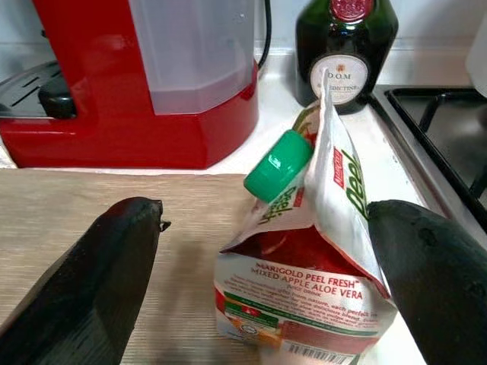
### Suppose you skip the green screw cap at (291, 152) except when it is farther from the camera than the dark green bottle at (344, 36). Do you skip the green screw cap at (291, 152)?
yes

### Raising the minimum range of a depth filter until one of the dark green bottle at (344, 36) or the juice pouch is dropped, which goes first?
the juice pouch

